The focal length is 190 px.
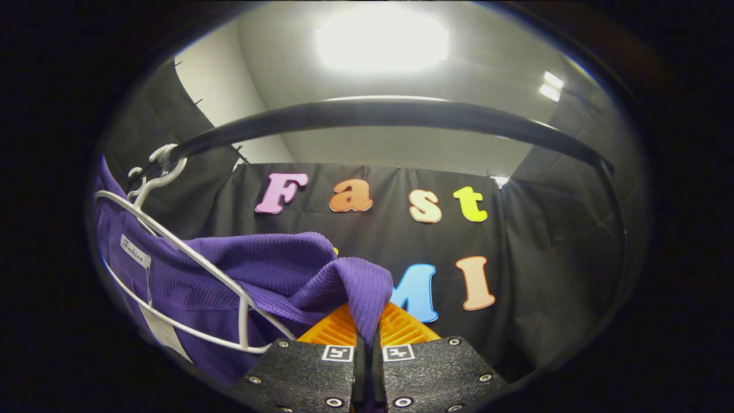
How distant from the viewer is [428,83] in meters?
1.310

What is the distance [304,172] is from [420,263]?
2.792ft

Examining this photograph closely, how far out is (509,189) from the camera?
0.873 meters

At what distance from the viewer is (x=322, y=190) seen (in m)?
0.976

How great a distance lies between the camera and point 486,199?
3.155 ft

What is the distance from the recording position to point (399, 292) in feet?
2.102

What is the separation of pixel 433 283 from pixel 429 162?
2.290 meters

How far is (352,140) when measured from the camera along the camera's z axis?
7.654ft

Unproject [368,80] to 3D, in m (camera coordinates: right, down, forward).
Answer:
(0.005, -1.458, 1.383)

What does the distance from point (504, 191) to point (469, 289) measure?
0.730 metres

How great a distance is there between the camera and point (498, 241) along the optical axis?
2.534 ft

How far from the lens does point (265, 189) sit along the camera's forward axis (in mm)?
946

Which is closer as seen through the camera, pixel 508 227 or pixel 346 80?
pixel 508 227

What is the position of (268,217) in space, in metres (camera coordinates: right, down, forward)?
(-0.510, 0.040, 0.841)

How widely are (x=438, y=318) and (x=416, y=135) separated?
226.0 centimetres

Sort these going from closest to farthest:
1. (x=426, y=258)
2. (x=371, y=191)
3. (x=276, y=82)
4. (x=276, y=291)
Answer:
(x=276, y=291) < (x=426, y=258) < (x=371, y=191) < (x=276, y=82)

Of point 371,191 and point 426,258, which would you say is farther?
point 371,191
